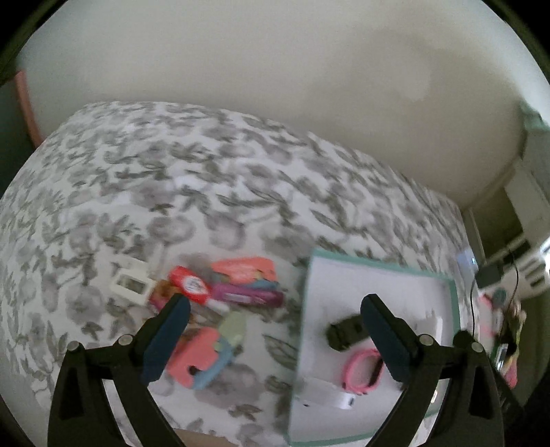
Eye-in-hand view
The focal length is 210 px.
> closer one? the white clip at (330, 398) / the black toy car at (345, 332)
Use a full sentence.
Looking at the white clip at (330, 398) and the black toy car at (345, 332), the camera sits closer to the white clip.
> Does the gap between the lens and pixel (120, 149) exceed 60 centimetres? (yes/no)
No.
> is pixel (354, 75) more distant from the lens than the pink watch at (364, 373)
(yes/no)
Yes.
